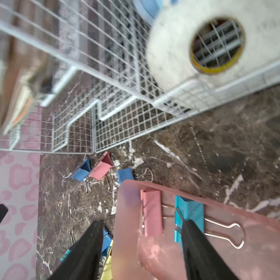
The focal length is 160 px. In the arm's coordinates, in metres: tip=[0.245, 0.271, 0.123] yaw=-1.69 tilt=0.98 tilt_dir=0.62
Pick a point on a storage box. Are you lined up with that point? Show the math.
Storage box: pixel (256, 242)
Spot straight below the gripper: (212, 206)
Gap right in the image ≈ 0.037 m
Gap up in the image ≈ -0.026 m
Image right, in the arm's axes = (cos(yaw), sin(yaw)) = (cos(-1.69), sin(-1.69)) = (-0.119, -0.993)
Image up, in the arm's axes = (-sin(yaw), cos(yaw)) = (0.993, -0.119)
Move = gap right * image right + gap up * image up = 0.037 * (-0.119, -0.993) + (-0.026) * (0.993, -0.119) = (-0.030, -0.034) m
Goal = tip + move = (0.245, 0.271) + (-0.030, -0.034) = (0.215, 0.237) m
Length of the move = sqrt((-0.030)^2 + (-0.034)^2) = 0.045 m
Lined up (within 0.02 m)? 0.045 >= 0.02, so no
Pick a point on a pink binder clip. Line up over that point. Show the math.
Pink binder clip: pixel (152, 213)
Spot straight below the gripper: (212, 206)
Gap right in the image ≈ -0.070 m
Gap up in the image ≈ -0.015 m
Image right, in the arm's axes = (cos(yaw), sin(yaw)) = (cos(-1.69), sin(-1.69)) = (-0.119, -0.993)
Image up, in the arm's axes = (-sin(yaw), cos(yaw)) = (0.993, -0.119)
Move = gap right * image right + gap up * image up = -0.070 * (-0.119, -0.993) + (-0.015) * (0.993, -0.119) = (-0.007, 0.071) m
Goal = tip + move = (0.245, 0.271) + (-0.007, 0.071) = (0.238, 0.342) m
Length of the move = sqrt((-0.007)^2 + 0.071^2) = 0.071 m
Lined up before moving (within 0.02 m)? 0.071 >= 0.02, so no
